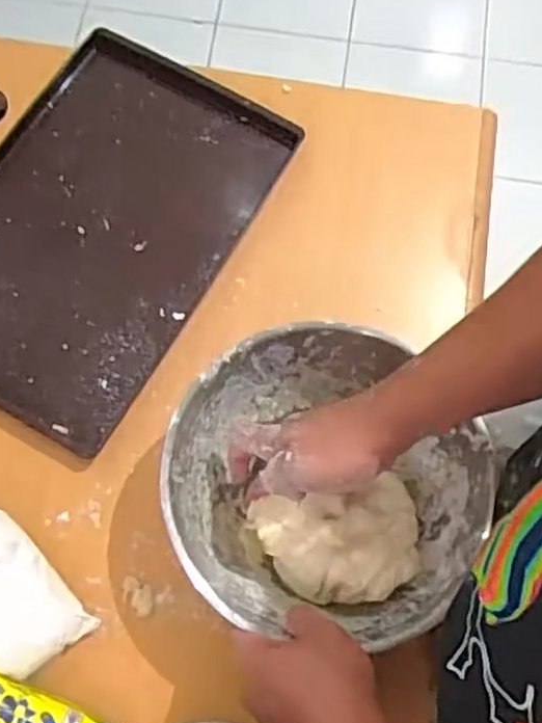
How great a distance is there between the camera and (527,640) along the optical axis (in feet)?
1.068

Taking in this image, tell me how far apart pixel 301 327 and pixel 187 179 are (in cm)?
22.0

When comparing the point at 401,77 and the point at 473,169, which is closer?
the point at 473,169

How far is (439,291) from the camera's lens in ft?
2.217

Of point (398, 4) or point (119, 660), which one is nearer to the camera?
point (119, 660)

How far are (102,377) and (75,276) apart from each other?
3.99 inches

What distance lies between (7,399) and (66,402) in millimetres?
50

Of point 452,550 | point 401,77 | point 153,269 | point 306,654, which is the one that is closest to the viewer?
point 306,654

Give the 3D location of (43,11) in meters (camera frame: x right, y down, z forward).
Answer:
(-0.474, -0.725, 1.537)

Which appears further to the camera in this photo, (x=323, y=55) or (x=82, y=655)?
(x=323, y=55)

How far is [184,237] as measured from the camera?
2.232 ft

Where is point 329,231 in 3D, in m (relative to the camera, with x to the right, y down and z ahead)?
(0.054, -0.121, 0.696)

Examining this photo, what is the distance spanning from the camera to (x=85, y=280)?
66.2 cm

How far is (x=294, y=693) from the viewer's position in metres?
0.443

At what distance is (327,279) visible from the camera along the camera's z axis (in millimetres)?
682

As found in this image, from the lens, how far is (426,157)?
2.359 feet

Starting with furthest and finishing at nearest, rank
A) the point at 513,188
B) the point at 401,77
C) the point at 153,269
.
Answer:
the point at 401,77, the point at 513,188, the point at 153,269

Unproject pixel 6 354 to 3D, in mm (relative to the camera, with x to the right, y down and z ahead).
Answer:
(-230, -6, 630)

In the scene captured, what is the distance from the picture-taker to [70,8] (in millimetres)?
1538

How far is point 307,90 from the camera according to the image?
732 mm

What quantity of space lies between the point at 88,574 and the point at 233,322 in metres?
0.248

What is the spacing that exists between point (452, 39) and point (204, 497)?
1.660 meters

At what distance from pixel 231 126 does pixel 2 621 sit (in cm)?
48.2
